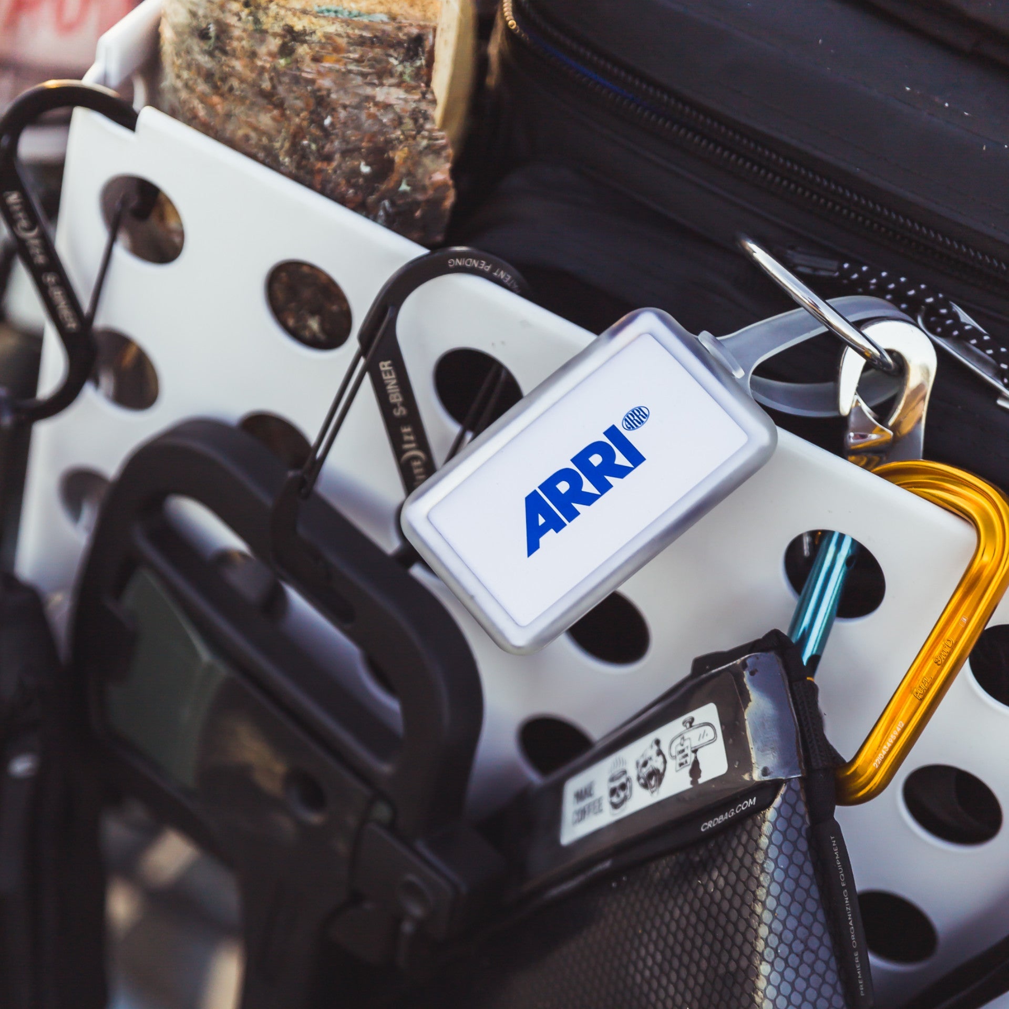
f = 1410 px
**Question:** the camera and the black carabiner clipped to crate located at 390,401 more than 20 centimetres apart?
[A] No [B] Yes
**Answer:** B

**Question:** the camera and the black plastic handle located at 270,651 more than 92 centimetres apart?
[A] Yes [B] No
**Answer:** B

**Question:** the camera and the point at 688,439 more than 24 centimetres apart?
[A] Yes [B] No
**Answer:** A

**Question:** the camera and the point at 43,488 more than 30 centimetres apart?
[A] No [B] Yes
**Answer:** B

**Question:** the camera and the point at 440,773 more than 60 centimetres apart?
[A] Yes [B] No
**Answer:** B

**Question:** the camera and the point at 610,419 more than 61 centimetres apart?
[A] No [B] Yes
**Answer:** A

